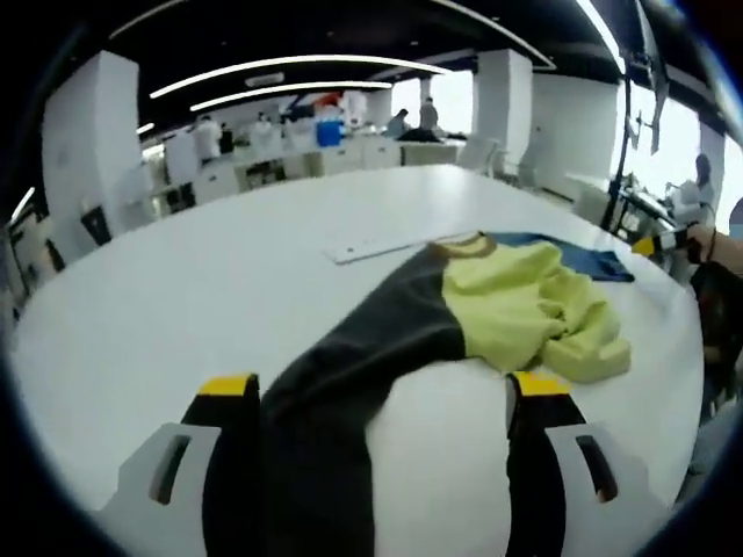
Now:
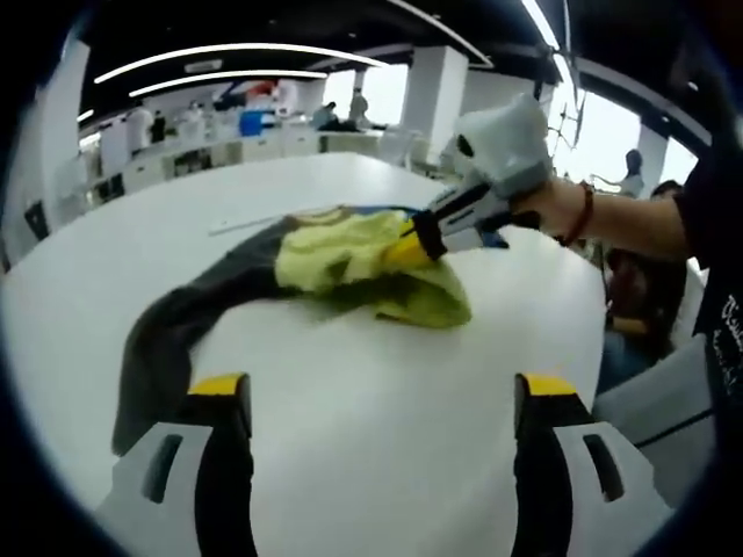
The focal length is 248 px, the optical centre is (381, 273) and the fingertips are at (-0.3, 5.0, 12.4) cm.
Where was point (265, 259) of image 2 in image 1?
[430, 304]
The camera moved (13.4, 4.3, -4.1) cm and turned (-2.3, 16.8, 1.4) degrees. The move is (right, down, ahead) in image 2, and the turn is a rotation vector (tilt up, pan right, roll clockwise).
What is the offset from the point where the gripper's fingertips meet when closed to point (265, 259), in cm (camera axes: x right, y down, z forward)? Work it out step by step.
Match in image 1: (430, 304)
Lens distortion: too large to triangulate
Depth ≈ 31.3 cm
Right of the camera ≈ -15.9 cm
Down from the camera ≈ -2.0 cm
Offset = (right, down, depth) − fingertips = (-15.9, -2.0, 31.3) − (-0.3, 5.0, 12.4) = (-15.6, -7.0, 18.9) cm
Between the fingers? no
